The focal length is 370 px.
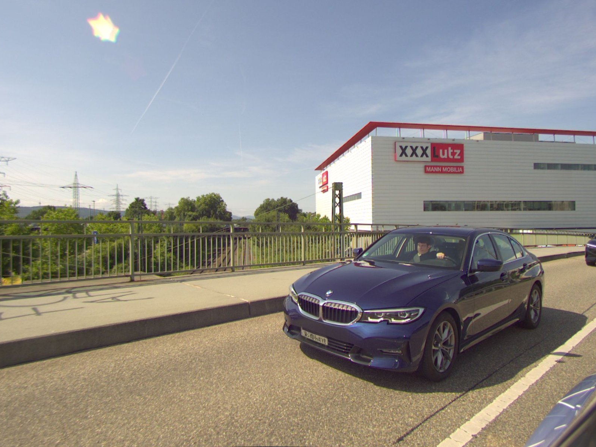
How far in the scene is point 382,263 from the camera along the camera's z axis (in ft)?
14.7

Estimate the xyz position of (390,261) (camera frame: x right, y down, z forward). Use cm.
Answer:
(118, 47, 482)

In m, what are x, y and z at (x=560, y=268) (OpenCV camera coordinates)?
(8.93, 1.49, 13.30)

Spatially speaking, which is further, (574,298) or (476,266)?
(574,298)

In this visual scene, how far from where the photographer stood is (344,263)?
193 inches

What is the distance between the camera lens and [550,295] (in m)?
8.17

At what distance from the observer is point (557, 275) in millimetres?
11368

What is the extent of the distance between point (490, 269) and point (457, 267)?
1.51 feet

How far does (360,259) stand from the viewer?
197 inches

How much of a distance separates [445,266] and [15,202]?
170 ft

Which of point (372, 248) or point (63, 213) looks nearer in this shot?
point (372, 248)

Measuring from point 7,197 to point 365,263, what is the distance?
44.5 m

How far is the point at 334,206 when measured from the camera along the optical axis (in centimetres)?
1524

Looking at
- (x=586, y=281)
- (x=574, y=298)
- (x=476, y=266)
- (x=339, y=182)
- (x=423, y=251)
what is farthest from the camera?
(x=339, y=182)

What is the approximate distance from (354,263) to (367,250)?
106 centimetres

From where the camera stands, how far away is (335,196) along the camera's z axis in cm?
1520

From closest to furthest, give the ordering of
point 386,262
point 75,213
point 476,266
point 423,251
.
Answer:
point 476,266, point 386,262, point 423,251, point 75,213

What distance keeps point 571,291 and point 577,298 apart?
1.17m

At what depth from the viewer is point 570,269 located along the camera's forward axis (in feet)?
43.6

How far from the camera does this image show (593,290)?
8.95 metres

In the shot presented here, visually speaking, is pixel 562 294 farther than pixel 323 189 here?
No

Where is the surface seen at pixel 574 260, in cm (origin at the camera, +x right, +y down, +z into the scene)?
(1207, 155, 1706)

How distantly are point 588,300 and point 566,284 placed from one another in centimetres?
232
